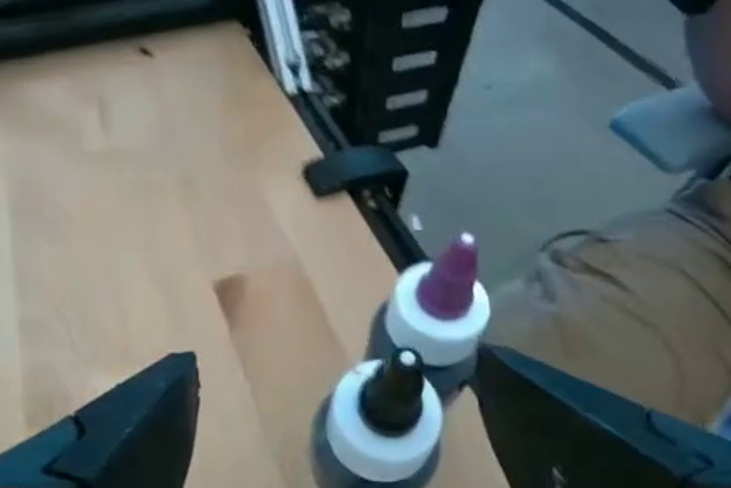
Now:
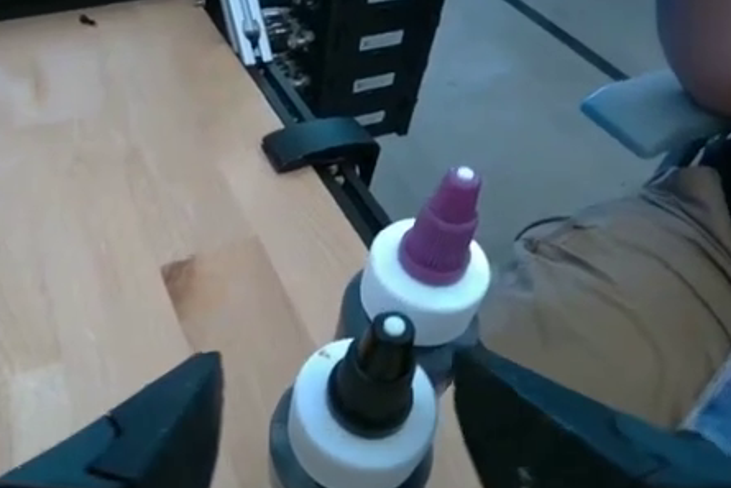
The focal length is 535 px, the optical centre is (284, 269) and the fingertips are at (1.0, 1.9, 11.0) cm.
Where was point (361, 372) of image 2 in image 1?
[384, 388]
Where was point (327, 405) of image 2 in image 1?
[357, 411]
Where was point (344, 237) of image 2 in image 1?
[375, 259]
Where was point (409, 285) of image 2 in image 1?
[424, 319]
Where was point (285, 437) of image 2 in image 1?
[323, 434]
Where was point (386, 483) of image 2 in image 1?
[403, 472]
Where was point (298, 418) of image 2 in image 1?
[334, 420]
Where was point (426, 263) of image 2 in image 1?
[437, 304]
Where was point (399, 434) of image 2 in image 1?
[413, 434]
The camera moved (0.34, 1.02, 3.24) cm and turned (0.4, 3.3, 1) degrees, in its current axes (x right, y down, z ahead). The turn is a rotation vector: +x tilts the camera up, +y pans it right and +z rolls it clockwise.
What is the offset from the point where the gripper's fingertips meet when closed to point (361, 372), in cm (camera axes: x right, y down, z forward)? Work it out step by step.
Match in image 1: (384, 388)
Lens distortion: small
Without the rotation = (384, 388) rotated by (-0.4, -3.3, -1) degrees = (355, 389)
Parallax in y = 389 - 372 = 17 px
Pixels from centre = 389 - 269 = 120 px
Depth = (focal length * move down - pixels from centre * move ahead) / parallax = (535 * 1.02 - 120 * 3.24) / 17 = (545.7 - 388.8) / 17 = 156.9 / 17 = 9.2 cm
Right of the camera = (x - centre x) * depth / focal length = (361 - 284) * 9.2 / 535 = 1.3 cm
Down from the camera = (y - centre y) * depth / focal length = (372 - 269) * 9.2 / 535 = 1.8 cm
Offset = (right, down, depth) - fingertips = (1.3, 1.8, 9.2) - (1.0, 1.9, 11.0) = (0.3, -0.1, -1.8) cm
Between the fingers? yes
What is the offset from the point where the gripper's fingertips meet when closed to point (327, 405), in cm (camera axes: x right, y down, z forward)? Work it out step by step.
Match in image 1: (357, 411)
Lens distortion: small
Without the rotation = (357, 411) rotated by (-0.4, -3.3, -1) degrees = (328, 413)
Parallax in y = 413 - 405 = 8 px, too small to triangulate
Depth by eye ≈ 9.1 cm
Right of the camera = (x - centre x) * depth / focal length = (327 - 284) * 9.1 / 535 = 0.7 cm
Down from the camera = (y - centre y) * depth / focal length = (405 - 269) * 9.1 / 535 = 2.3 cm
Offset = (right, down, depth) - fingertips = (0.7, 2.3, 9.1) - (1.0, 1.9, 11.0) = (-0.3, 0.4, -1.9) cm
Between the fingers? yes
